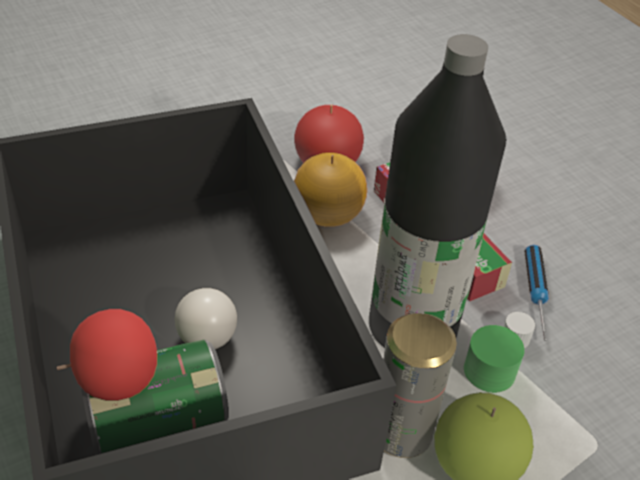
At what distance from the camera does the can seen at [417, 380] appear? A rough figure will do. 0.64 m
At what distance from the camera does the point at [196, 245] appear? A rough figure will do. 0.89 m
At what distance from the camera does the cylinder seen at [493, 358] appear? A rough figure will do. 0.75 m
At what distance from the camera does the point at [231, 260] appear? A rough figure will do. 0.87 m
